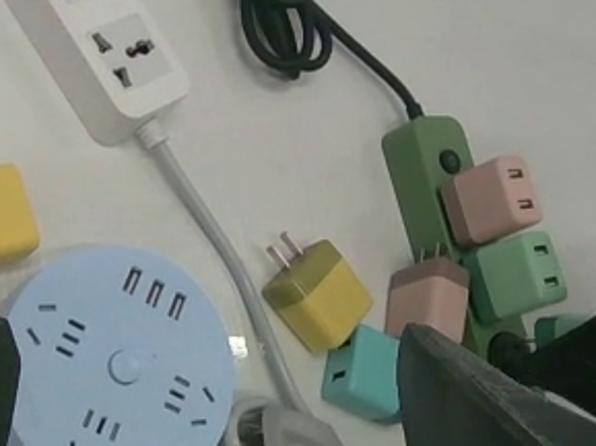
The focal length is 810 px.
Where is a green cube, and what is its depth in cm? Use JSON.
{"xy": [516, 273], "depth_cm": 43.2}
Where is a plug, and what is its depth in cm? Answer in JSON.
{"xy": [314, 294], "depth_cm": 40.7}
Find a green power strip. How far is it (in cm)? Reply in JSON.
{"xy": [429, 149], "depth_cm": 48.4}
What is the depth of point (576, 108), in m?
0.636
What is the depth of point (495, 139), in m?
0.568
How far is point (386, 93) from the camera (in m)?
0.523
